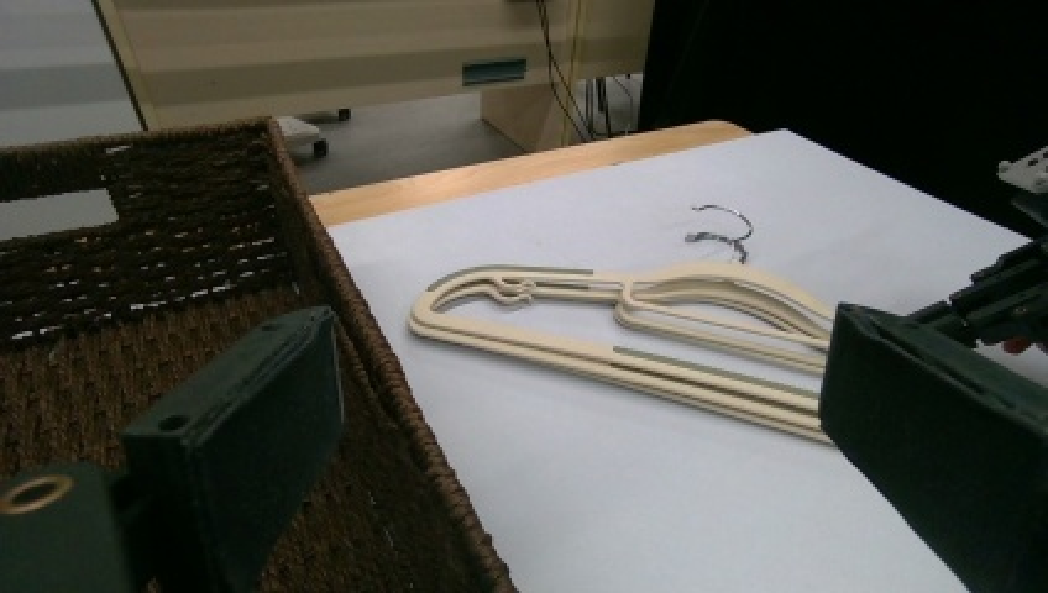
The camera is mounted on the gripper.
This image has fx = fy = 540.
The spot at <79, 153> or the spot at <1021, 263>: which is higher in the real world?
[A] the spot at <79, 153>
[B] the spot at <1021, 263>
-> [A]
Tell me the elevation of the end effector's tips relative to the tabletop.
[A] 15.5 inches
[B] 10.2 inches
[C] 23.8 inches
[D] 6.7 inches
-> [D]
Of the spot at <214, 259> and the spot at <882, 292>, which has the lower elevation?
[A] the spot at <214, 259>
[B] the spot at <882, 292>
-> [B]
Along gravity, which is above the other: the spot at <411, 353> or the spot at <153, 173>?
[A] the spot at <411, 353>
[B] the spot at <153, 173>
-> [B]
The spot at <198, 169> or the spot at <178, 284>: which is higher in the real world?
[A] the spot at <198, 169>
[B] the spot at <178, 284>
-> [A]
